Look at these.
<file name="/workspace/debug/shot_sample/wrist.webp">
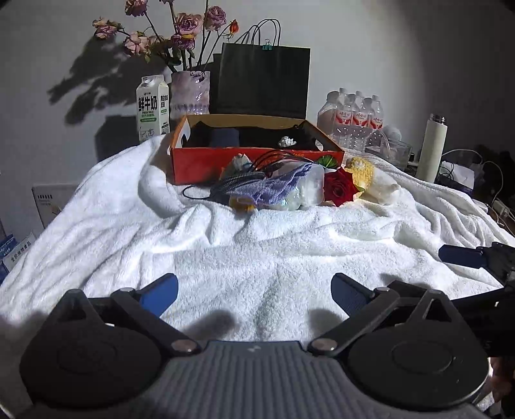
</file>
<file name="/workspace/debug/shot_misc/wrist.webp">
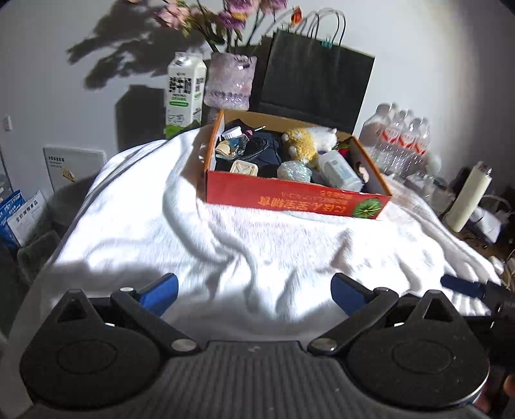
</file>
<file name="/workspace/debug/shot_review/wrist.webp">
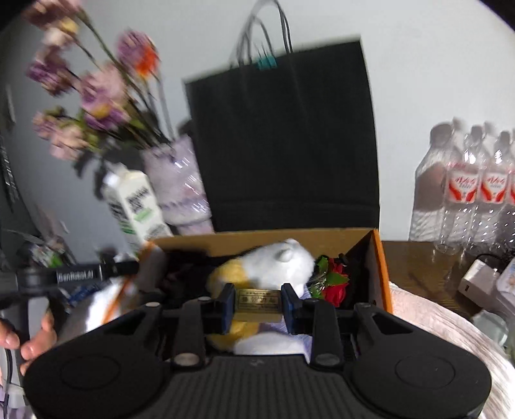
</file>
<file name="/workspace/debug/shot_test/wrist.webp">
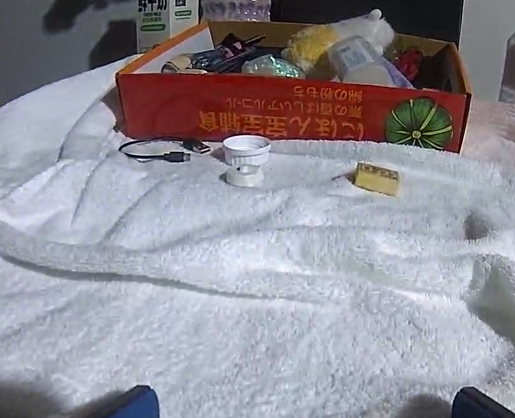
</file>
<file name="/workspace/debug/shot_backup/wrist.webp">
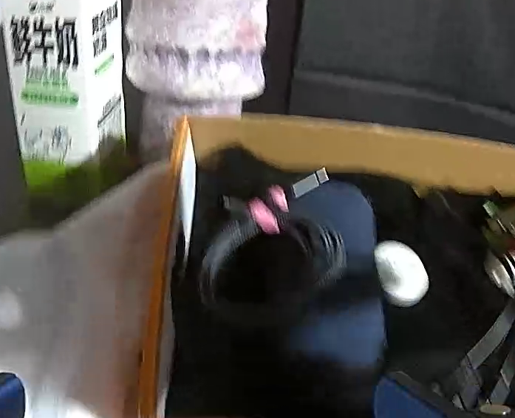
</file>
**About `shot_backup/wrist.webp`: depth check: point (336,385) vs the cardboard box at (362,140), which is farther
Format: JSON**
{"value": "cardboard box at (362,140)"}

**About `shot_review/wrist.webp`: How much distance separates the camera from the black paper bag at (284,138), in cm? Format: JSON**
{"value_cm": 28.3}

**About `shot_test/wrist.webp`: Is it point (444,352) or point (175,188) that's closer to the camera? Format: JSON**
{"value": "point (444,352)"}

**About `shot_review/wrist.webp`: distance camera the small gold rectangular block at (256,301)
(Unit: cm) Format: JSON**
{"value_cm": 13.6}

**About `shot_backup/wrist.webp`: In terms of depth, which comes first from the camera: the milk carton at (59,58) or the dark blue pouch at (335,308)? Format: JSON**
{"value": "dark blue pouch"}

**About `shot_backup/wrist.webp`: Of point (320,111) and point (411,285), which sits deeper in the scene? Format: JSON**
{"value": "point (320,111)"}

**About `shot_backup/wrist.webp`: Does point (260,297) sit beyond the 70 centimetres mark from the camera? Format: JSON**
{"value": false}

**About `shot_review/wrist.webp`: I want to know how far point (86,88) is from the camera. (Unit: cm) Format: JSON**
{"value_cm": 21.6}

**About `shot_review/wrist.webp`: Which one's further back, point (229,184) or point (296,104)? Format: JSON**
{"value": "point (229,184)"}

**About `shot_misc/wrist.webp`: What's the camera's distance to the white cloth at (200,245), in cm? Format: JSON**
{"value_cm": 30.3}

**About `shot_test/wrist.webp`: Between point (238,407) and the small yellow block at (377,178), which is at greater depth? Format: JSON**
{"value": "small yellow block at (377,178)"}

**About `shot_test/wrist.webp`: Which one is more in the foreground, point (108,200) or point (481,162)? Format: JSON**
{"value": "point (108,200)"}

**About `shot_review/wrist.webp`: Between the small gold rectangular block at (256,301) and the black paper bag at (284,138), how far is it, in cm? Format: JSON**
{"value_cm": 21.7}

